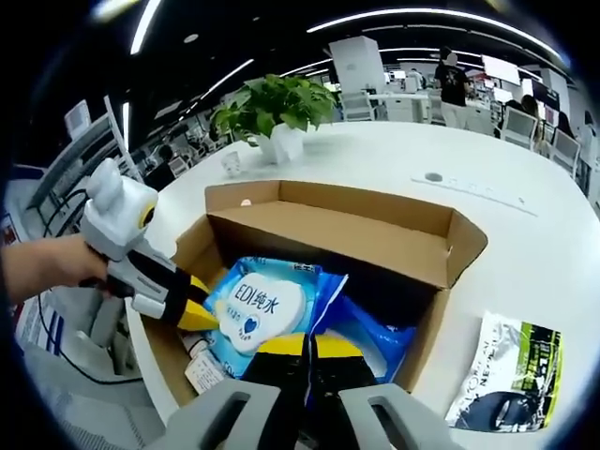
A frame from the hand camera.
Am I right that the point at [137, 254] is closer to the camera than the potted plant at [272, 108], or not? yep
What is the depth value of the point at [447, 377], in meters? The point at [447, 377] sits about 0.110 meters away.
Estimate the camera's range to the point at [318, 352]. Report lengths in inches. Close to 3.2 inches.
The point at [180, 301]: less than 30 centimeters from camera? yep
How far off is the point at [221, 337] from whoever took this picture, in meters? 0.157 meters from the camera.
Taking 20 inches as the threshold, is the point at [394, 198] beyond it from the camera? nope
